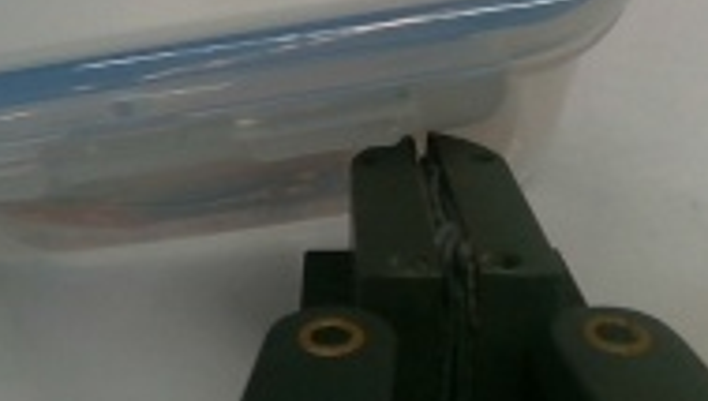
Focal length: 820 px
pixel x=151, y=335 camera distance: 14.9 centimetres
more distant: pixel x=350, y=316 or pixel x=136, y=189: Pixel x=136, y=189
lens-to-pixel x=668, y=350 distance: 7.0 centimetres
deeper object, pixel x=548, y=331 vs pixel x=432, y=151: Pixel x=432, y=151
depth to pixel x=9, y=357: 15.1 centimetres
